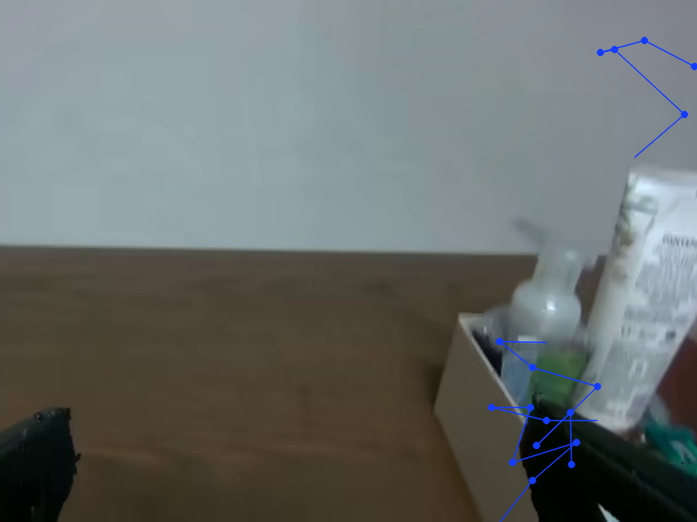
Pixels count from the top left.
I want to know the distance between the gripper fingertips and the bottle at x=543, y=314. Approx. 0.263 m
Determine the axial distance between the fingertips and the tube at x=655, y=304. Approx. 0.187 m
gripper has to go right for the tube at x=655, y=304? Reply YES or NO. YES
